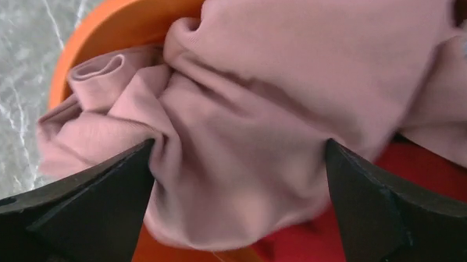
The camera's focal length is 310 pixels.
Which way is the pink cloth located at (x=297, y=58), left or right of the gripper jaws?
right
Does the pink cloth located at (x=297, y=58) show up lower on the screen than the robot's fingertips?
no
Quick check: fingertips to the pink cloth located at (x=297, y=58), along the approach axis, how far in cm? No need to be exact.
3 centimetres
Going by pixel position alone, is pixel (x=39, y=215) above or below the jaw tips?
below
